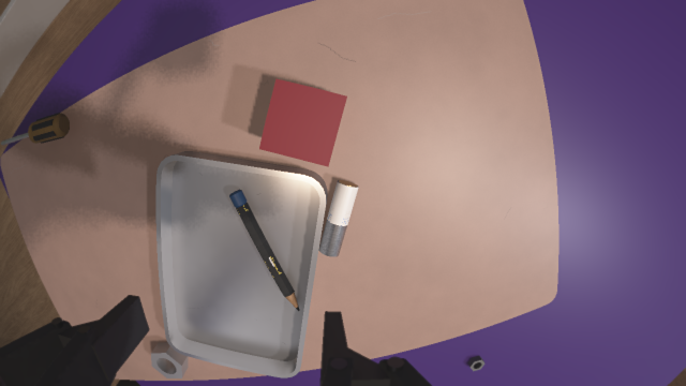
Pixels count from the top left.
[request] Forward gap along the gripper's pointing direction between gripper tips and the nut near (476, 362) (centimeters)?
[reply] Around 11 centimeters forward.
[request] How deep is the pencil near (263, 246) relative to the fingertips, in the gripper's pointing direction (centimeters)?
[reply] The pencil near (263, 246): 11 centimeters.
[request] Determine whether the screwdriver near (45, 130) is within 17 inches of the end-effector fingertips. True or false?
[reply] true
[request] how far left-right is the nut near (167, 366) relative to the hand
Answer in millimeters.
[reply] About 123 millimeters to the left, I think.
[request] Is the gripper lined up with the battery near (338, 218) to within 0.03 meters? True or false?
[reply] false
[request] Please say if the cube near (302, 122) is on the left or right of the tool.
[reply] My answer: right.
